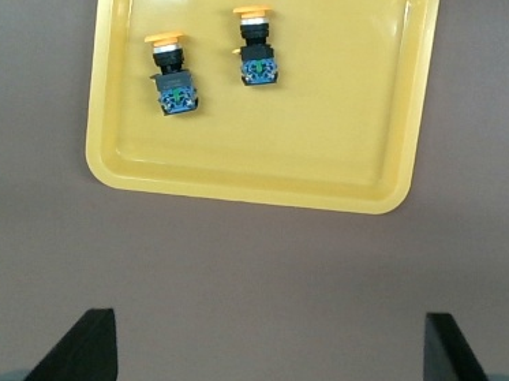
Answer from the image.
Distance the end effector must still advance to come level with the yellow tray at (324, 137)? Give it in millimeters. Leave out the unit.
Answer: 412
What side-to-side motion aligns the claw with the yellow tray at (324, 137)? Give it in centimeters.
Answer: 2.9 right
